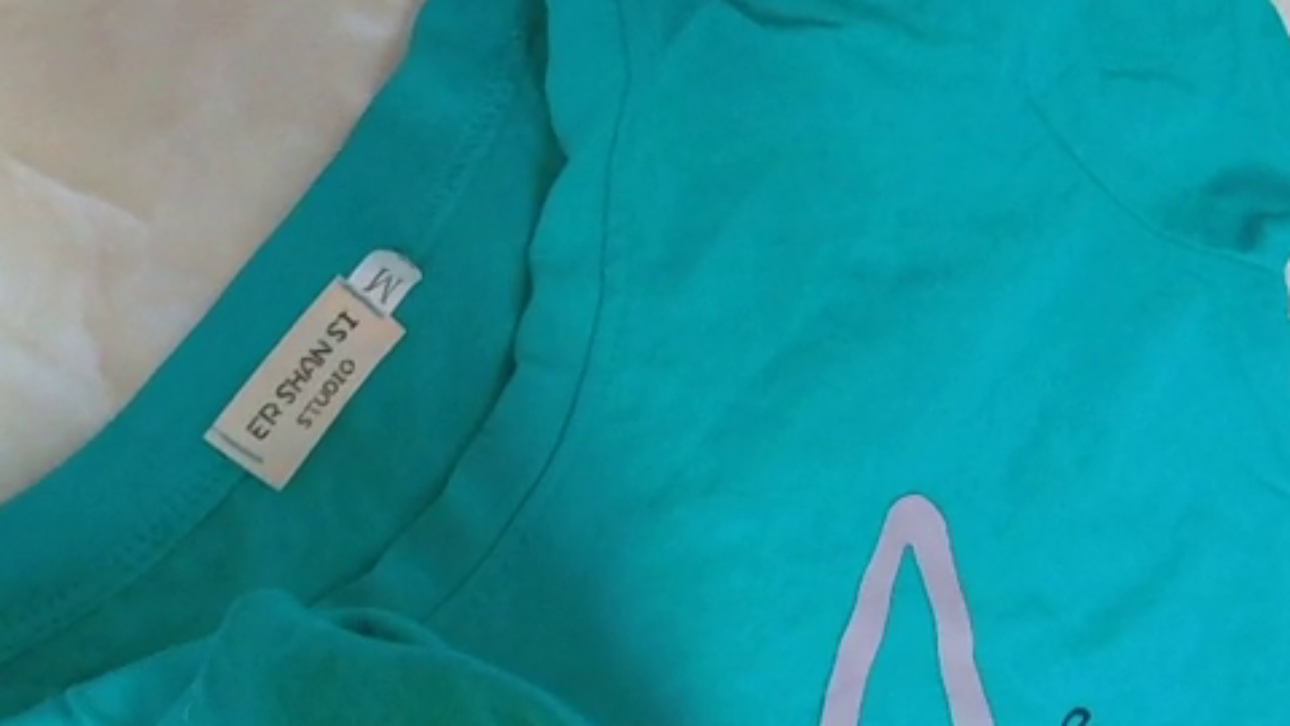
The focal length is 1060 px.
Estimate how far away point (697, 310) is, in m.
0.232
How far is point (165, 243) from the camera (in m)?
0.183
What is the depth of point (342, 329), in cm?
19.6
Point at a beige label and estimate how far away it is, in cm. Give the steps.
Pixel: (307, 385)
Edges: (241, 465), (364, 305)
Span in pixels = sqrt((364 - 241)**2 + (465 - 305)**2) = 202 px
True span ~ 3.7 cm
Distance = focal length * true span / span in pixels = 1060 * 3.7 / 202 = 19.4 cm
